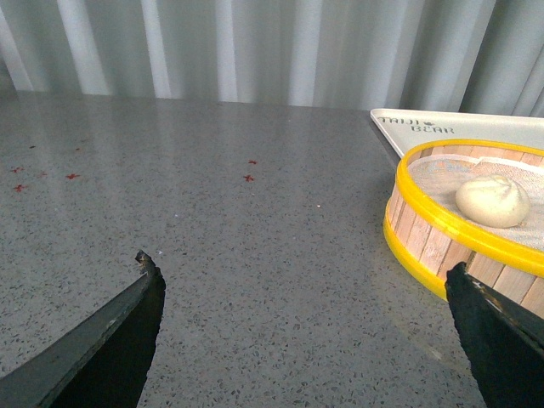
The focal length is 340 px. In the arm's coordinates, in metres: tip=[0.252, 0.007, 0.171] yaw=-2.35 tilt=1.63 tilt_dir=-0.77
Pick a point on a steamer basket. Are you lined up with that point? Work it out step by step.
Steamer basket: pixel (429, 238)
Going straight down, the gripper lands: below the image
Error right in the image ≈ 0.113 m
Error up in the image ≈ 0.139 m
Image right, in the arm's axes = (cos(yaw), sin(yaw)) = (cos(-2.35), sin(-2.35)) = (-0.703, -0.711)
Image up, in the arm's axes = (-sin(yaw), cos(yaw)) = (0.711, -0.703)
Move = error right × image right + error up × image up = 0.113 × (-0.703, -0.711) + 0.139 × (0.711, -0.703) = (0.019, -0.178) m
Target = tip + move = (0.252, 0.007) + (0.019, -0.178) = (0.271, -0.171) m
Distance to move = √(0.019² + (-0.178)²) = 0.179 m
Lined up (within 0.02 m)? 0.179 ≥ 0.02, so no
